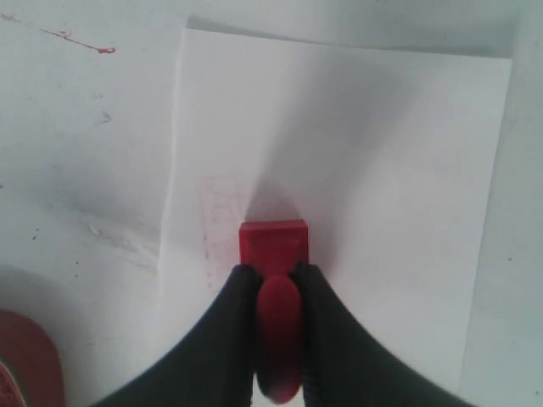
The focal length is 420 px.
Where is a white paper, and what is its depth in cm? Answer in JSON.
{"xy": [373, 152], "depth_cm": 13.8}
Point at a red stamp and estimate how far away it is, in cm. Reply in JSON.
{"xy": [273, 241], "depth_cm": 11.6}
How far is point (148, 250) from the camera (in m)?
0.14
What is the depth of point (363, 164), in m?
0.14
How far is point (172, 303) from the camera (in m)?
0.14
